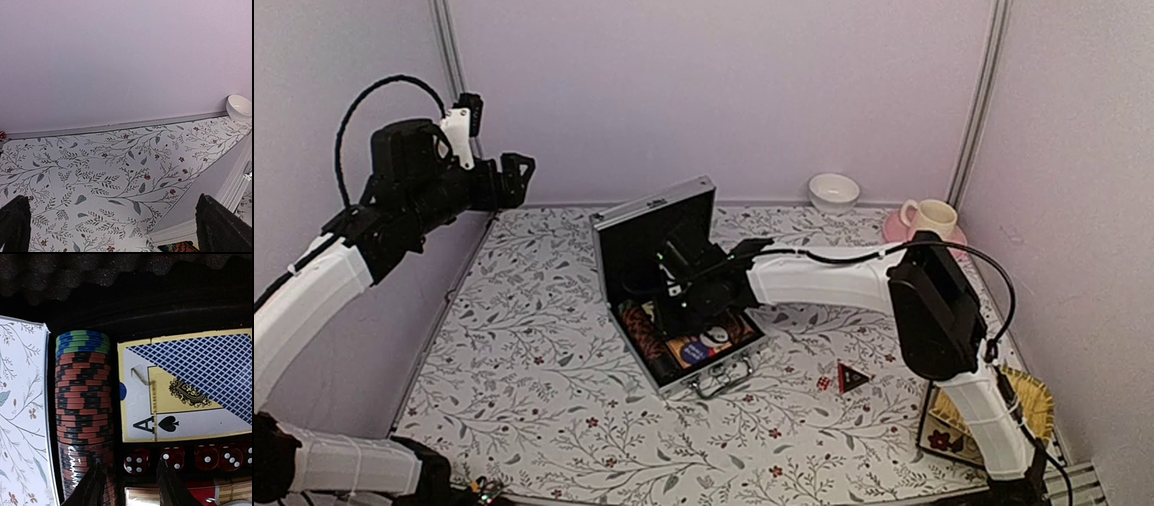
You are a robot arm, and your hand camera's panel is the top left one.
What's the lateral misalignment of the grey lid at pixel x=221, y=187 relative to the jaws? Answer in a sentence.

For the fingers to line up with the grey lid at pixel x=221, y=187, the hand should shift 13.5cm right.

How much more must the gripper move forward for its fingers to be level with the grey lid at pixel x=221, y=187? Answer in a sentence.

Ignoring sideways offset, the grey lid at pixel x=221, y=187 is ahead of the fingertips along the tool axis by 8.9cm.

